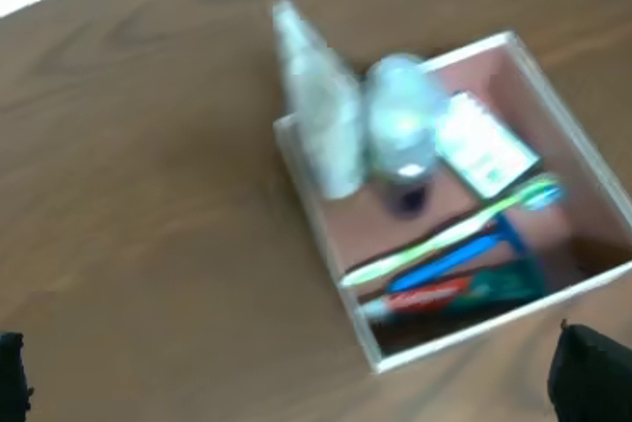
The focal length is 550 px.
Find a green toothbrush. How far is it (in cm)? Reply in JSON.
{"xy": [537, 194], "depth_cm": 42.9}
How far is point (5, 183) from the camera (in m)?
0.549
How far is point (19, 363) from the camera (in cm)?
9.3
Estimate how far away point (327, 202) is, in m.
0.486
